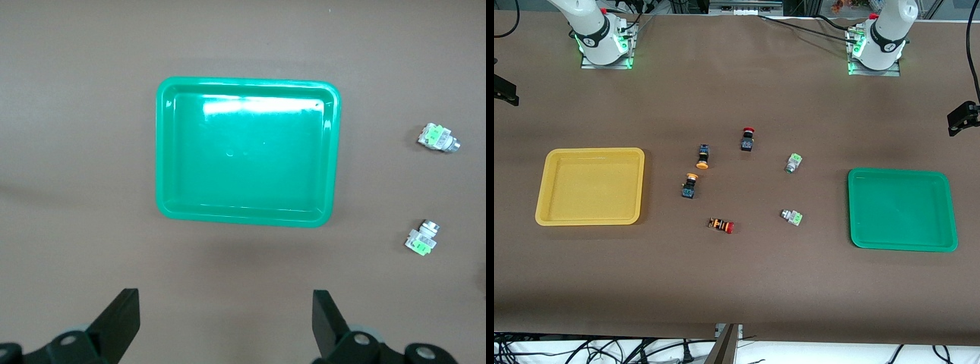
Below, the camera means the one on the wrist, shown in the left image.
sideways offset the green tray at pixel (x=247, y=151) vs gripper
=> Right 1.5 cm.
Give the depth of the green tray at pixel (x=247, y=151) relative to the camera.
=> 56.0 cm.
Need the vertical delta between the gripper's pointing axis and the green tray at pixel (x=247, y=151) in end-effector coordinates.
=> Up 9.0 cm.
